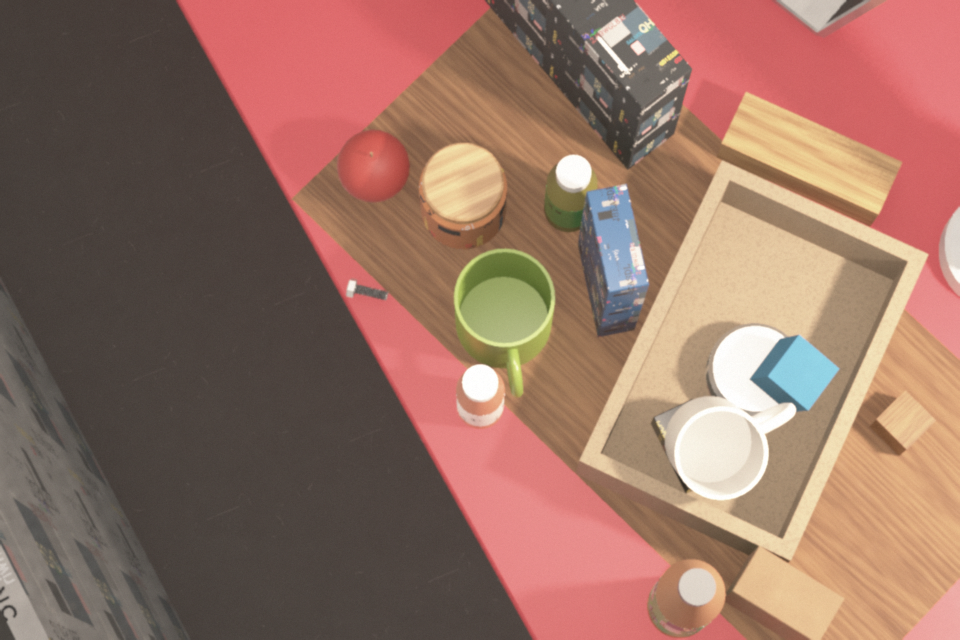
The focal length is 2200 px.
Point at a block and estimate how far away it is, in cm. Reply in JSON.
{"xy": [794, 373], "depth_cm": 190.6}
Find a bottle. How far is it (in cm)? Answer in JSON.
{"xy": [480, 397], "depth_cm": 187.6}
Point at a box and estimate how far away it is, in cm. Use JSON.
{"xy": [612, 260], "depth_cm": 183.6}
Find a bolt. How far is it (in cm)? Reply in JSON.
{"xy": [365, 290], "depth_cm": 200.1}
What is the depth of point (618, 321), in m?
1.952
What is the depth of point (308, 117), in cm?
205.0
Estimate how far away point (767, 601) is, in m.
1.869
